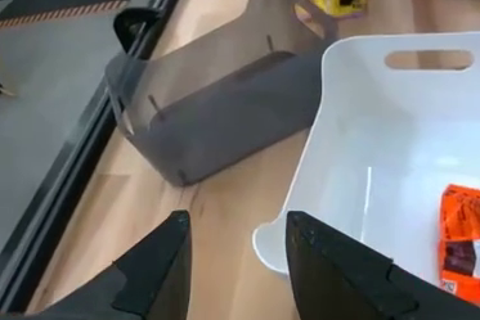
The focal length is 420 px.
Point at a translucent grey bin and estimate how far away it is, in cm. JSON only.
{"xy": [211, 100], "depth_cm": 32.2}
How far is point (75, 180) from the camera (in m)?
0.426
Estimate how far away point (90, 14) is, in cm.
293.0
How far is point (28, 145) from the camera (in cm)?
214.0
